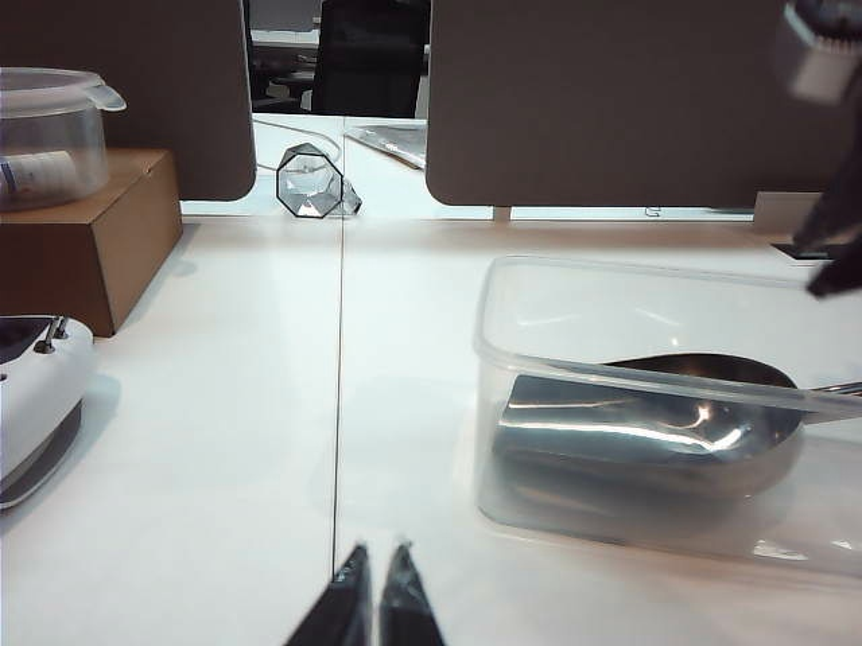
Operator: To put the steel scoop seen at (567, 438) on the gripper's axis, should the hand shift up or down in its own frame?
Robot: Down
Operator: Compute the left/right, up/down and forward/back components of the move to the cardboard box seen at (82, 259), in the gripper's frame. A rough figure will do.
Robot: 10 in to the left, 4 in down, 13 in forward
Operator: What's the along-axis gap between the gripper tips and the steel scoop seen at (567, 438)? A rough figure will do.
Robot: Roughly 8 in
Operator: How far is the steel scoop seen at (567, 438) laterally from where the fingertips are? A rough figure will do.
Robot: 3 in to the right
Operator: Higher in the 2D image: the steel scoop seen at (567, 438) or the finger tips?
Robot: The steel scoop seen at (567, 438)
